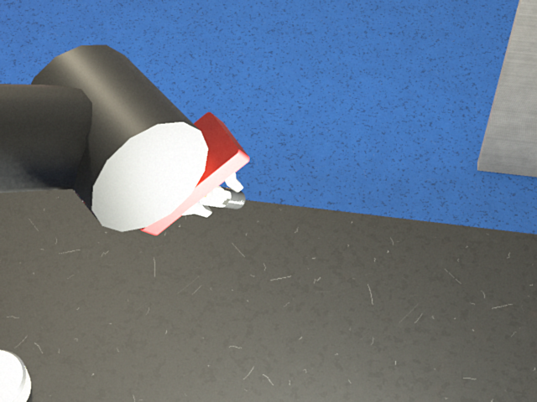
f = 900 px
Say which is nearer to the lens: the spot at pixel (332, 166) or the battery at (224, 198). The battery at (224, 198).
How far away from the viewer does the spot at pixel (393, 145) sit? 2.40 m.
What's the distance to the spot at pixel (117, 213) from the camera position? It's about 0.58 m away.
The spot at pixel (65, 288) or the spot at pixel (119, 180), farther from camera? It's the spot at pixel (65, 288).
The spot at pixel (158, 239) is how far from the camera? It's about 1.25 m away.
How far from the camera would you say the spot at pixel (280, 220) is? Depth: 1.28 m.
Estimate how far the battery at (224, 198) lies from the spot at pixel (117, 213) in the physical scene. It comes to 0.23 m.
